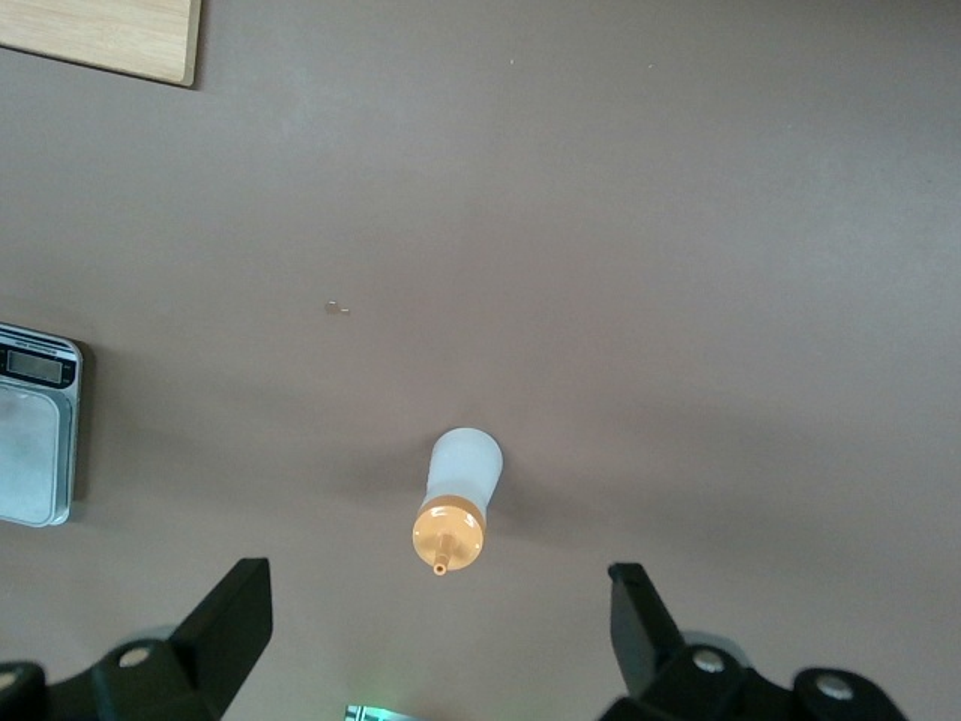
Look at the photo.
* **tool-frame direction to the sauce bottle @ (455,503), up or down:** down
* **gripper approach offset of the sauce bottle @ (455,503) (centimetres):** 26
